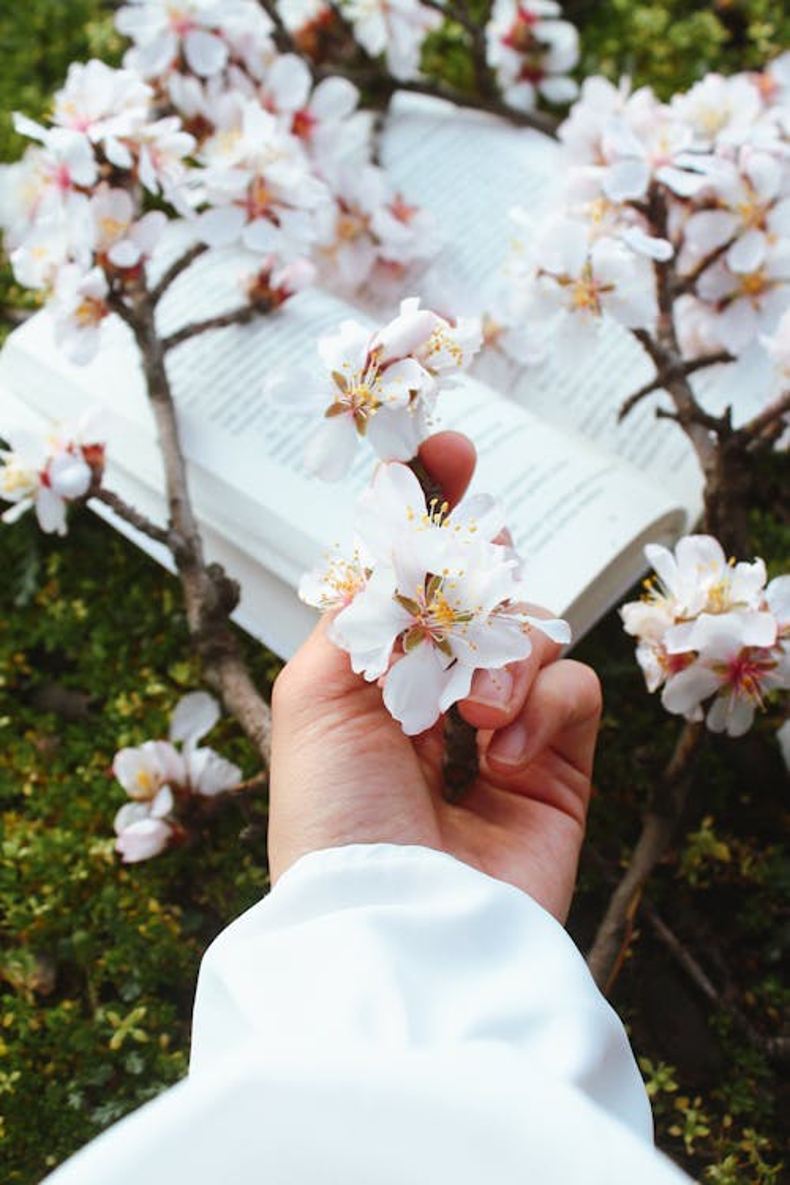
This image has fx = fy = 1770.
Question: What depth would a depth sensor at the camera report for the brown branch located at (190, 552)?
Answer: 62.1 cm.

